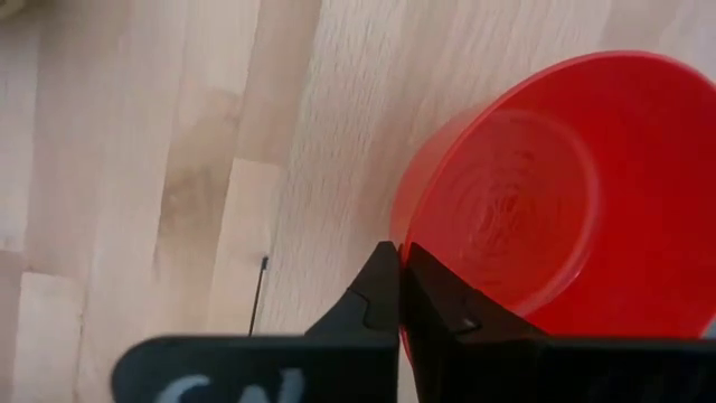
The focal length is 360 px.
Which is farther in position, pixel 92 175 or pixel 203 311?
pixel 203 311

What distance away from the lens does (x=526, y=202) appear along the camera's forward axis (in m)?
0.150

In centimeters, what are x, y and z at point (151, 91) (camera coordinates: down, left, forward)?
(-8.2, 15.1, 26.7)

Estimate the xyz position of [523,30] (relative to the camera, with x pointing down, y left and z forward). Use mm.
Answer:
(-69, -68, 145)

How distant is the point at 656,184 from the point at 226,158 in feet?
0.864

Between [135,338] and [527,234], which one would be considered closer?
[527,234]

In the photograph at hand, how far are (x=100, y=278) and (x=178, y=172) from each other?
0.361 feet

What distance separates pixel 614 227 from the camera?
0.150 meters

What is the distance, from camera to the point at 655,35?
15.3 centimetres

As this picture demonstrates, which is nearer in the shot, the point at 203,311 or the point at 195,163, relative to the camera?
the point at 195,163

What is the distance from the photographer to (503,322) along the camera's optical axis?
6.1cm

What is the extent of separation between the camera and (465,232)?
14.8 cm

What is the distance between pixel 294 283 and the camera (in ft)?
0.514

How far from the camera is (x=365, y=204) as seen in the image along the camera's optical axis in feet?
0.500

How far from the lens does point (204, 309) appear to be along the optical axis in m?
0.311

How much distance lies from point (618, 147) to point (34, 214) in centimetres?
37.4

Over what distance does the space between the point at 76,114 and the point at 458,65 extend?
0.273 m

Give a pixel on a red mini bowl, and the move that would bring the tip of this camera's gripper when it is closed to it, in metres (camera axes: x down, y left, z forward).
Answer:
[559,190], offset (-0.023, -0.075, 0.041)
